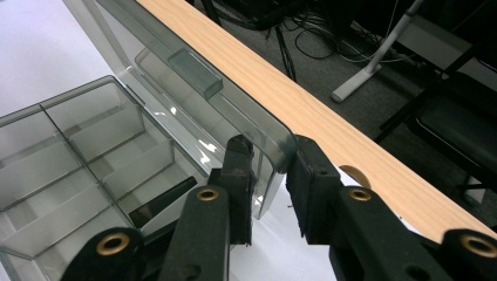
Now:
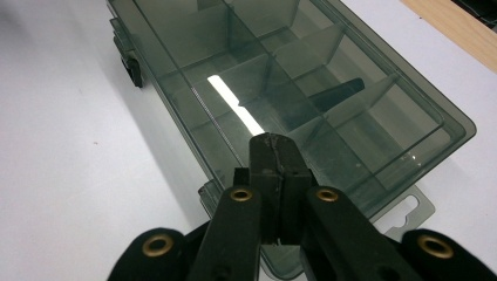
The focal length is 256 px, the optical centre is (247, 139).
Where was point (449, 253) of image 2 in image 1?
on the gripper
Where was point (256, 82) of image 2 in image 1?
[97, 200]
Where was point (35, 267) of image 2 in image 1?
out of view
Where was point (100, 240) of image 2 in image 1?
out of view
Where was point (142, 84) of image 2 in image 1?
out of view
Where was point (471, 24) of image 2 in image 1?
[304, 97]
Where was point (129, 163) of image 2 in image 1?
out of view
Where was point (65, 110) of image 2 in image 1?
out of view
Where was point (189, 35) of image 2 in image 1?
[33, 168]
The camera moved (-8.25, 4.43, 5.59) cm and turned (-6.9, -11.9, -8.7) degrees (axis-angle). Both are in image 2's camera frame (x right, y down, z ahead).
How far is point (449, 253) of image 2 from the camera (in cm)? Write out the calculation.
Match in image 1: it moves with the camera, so can't triangulate
Depth ≈ 5.4 cm
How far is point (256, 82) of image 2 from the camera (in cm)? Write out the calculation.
Match in image 1: (97, 200)
Lens distortion: small
With the camera's turn undone = (97, 200) rotated by (6.9, 11.9, 8.7) degrees = (159, 147)
Shift in x = 159 - 256 = -97 px
Pixels from centre = 159 - 247 = -88 px
Depth = (focal length · move right - pixels from centre · move ahead) / shift = (256 · (-8.25) - (-88) · 5.59) / (-97) = (-2112 - (-491.92)) / (-97) = -1620.08 / (-97) = 16.7 cm
